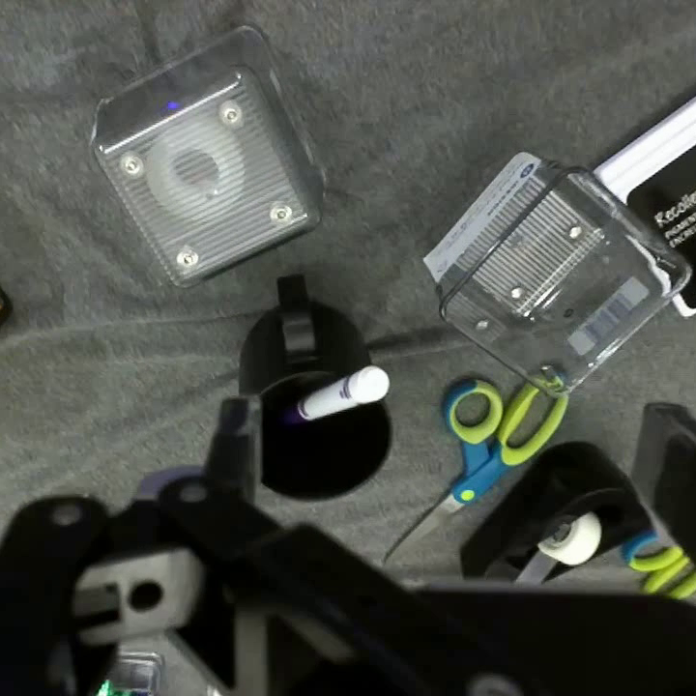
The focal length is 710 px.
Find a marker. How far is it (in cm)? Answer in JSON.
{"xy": [359, 390], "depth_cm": 34.2}
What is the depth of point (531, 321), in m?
0.409
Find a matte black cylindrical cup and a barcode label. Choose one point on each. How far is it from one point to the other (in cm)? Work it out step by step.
Matte black cylindrical cup: at (304, 351), depth ≈ 37.7 cm
Barcode label: at (621, 303), depth ≈ 40.0 cm
Difference in the image plane ≈ 18.0 cm
Depth difference = 40.0 − 37.7 = 2.3 cm
Total distance = √(difference in the image plane² + depth difference²) = √(18.0² + 2.3²) = 18.1 cm
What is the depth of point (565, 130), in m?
0.415
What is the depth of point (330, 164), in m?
0.414
